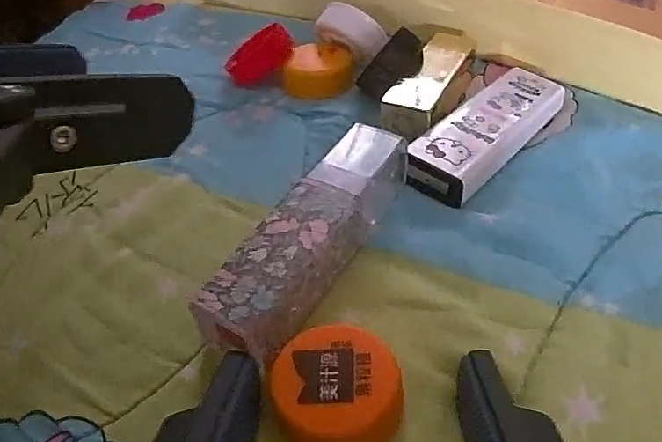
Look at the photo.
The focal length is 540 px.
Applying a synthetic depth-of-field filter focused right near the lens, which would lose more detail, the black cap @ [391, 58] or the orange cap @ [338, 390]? The black cap
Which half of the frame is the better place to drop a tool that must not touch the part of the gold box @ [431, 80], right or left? Left
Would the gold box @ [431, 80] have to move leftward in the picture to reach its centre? Yes
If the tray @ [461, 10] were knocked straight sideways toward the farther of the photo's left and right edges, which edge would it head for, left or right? Left
